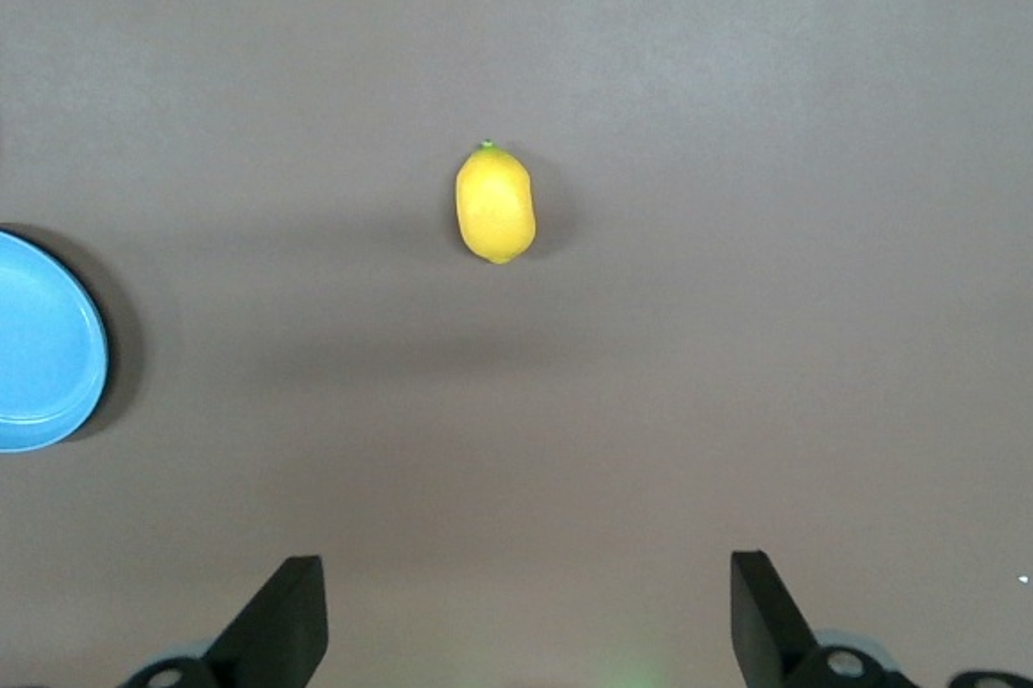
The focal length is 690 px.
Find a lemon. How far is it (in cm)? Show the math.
Location: (493, 182)
Edge pixels: (495, 147), (495, 262)
Size in the image = 262 - 147 = 115 px
Physical size ≈ 8.6 cm
Depth = focal length · physical size / size in the image = 690 · 8.6 / 115 = 51.6 cm
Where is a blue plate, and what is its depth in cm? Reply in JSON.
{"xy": [54, 339], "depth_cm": 58.1}
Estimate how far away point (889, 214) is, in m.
0.56
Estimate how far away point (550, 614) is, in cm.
65.9
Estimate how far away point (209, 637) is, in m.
0.67
